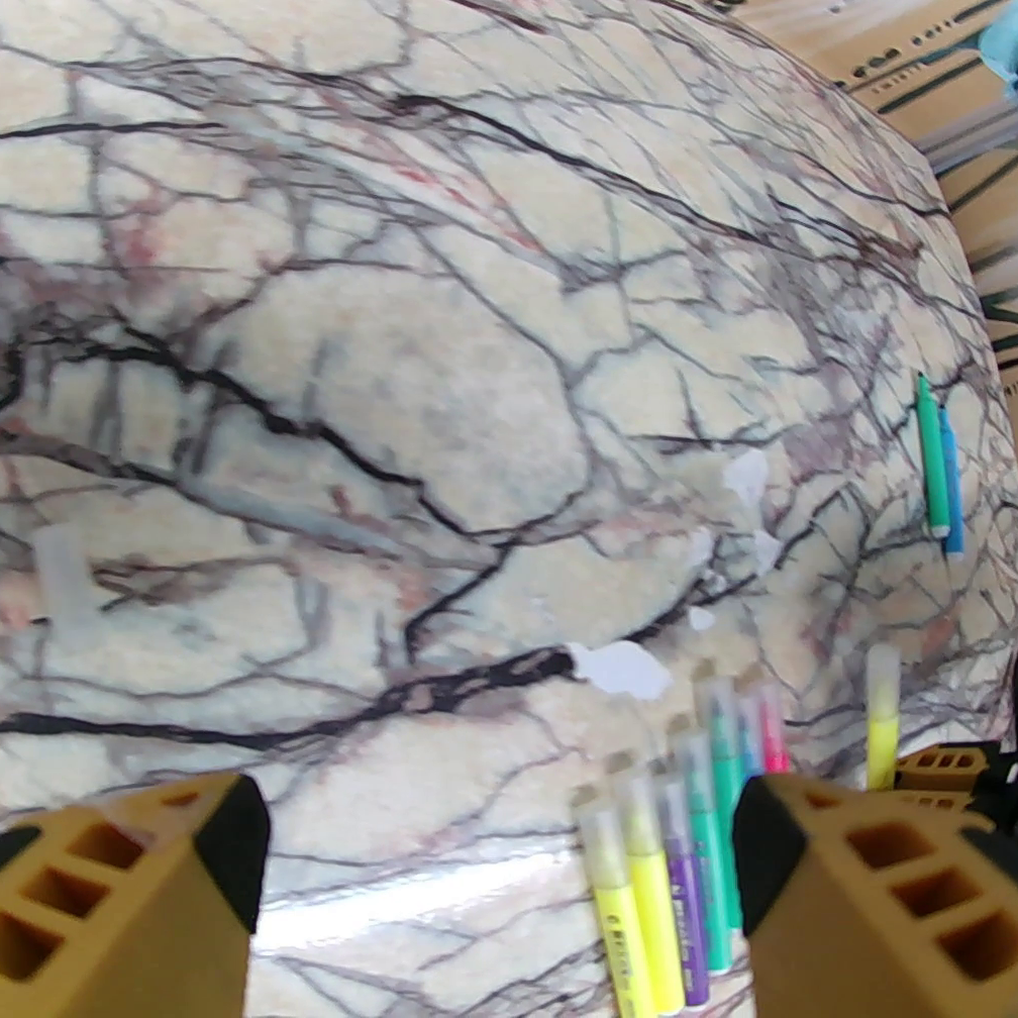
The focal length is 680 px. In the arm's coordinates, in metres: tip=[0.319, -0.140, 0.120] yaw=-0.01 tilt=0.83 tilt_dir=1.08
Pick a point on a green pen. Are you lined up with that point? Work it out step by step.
Green pen: at (690, 746)
Where the gripper would land, going straight down: (300, 713)
Gap right in the picture: about 0.151 m
Gap up in the picture: about -0.023 m
Picture right, in the arm's axes = (cos(yaw), sin(yaw)) = (cos(-0.01), sin(-0.01)) = (1.000, -0.010)
Picture up, in the arm's axes = (-sin(yaw), cos(yaw)) = (0.010, 1.000)
Move = gap right * picture right + gap up * picture up = 0.151 * (1.000, -0.010) + (-0.023) * (0.010, 1.000) = (0.151, -0.025) m
New position = tip + move = (0.319, -0.140) + (0.151, -0.025) = (0.470, -0.165) m
Distance to move = sqrt(0.151^2 + (-0.025)^2) = 0.153 m
Lined up (within 0.02 m)? 0.153 >= 0.02, so no
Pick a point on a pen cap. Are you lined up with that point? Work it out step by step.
Pen cap: at (600, 825)
Where the gripper would land, going straight down: (300, 713)
Gap right in the picture: about 0.105 m
Gap up in the picture: about -0.048 m
Picture right, in the arm's axes = (cos(yaw), sin(yaw)) = (cos(-0.01), sin(-0.01)) = (1.000, -0.010)
Picture up, in the arm's axes = (-sin(yaw), cos(yaw)) = (0.010, 1.000)
Move = gap right * picture right + gap up * picture up = 0.105 * (1.000, -0.010) + (-0.048) * (0.010, 1.000) = (0.105, -0.049) m
New position = tip + move = (0.319, -0.140) + (0.105, -0.049) = (0.424, -0.189) m
Distance to move = sqrt(0.105^2 + (-0.049)^2) = 0.116 m
Lined up (within 0.02 m)? 0.116 >= 0.02, so no
